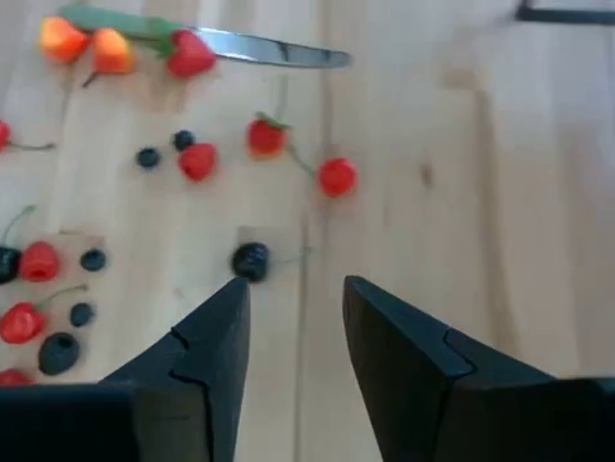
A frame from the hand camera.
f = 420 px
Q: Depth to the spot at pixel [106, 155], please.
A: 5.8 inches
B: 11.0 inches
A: B
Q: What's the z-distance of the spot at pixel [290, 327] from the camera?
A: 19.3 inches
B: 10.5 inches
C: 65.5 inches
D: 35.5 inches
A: B
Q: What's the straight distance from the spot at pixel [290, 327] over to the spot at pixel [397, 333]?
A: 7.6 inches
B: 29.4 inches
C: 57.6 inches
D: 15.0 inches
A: A
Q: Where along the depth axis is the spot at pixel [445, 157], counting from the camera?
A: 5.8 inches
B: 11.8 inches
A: B
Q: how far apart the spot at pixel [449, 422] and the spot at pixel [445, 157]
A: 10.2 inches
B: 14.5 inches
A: A
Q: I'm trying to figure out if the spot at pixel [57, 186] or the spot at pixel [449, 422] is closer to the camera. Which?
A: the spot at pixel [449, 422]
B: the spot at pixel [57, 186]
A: A
